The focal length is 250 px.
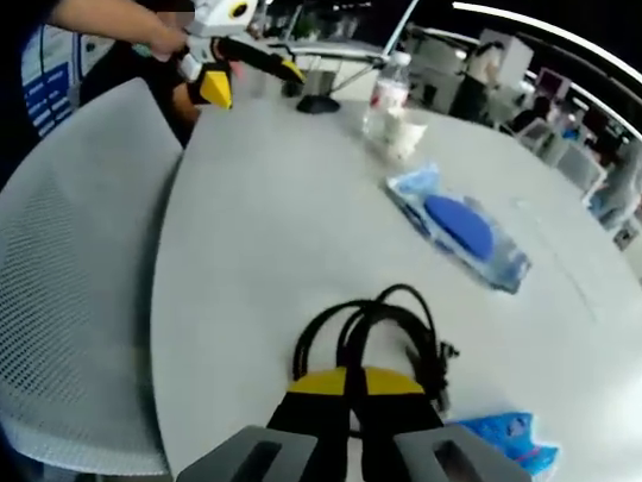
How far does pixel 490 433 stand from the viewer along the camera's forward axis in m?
0.12

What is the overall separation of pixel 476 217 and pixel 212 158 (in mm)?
390

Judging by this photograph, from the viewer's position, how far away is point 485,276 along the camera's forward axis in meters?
0.23

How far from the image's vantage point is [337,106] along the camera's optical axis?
1.710 ft

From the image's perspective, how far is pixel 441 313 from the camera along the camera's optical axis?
0.21 meters

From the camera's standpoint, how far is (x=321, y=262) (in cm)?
23.5

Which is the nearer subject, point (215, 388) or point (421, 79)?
point (215, 388)

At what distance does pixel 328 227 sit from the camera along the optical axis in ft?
0.88

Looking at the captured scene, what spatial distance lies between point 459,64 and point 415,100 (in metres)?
1.23

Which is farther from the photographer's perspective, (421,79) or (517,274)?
(421,79)

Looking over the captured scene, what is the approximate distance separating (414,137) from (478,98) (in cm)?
337.5

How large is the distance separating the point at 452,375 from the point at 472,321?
0.06 metres

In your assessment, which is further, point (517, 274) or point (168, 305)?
point (517, 274)

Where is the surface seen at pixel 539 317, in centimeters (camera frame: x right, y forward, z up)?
(26.0, 20.9, -8.9)

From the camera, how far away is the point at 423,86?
365.2cm

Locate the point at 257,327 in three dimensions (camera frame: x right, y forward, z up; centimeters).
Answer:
(-5.1, 18.5, -6.7)

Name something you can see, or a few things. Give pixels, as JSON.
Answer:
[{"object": "black cable coil", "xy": [370, 330]}]

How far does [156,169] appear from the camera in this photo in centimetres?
28.2
